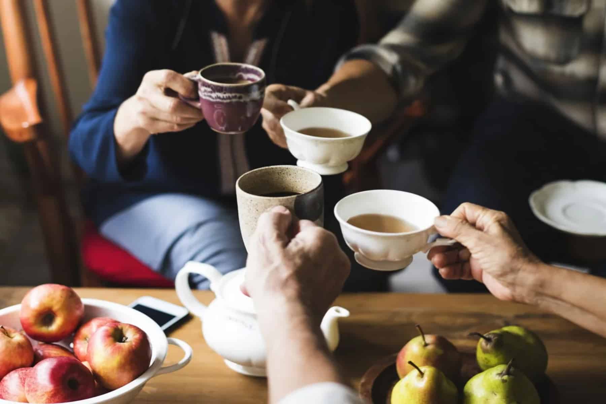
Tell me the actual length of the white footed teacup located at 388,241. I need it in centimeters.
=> 12.6 centimeters
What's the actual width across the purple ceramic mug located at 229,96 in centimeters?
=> 8.5 centimeters
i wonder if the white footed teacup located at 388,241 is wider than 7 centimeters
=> Yes
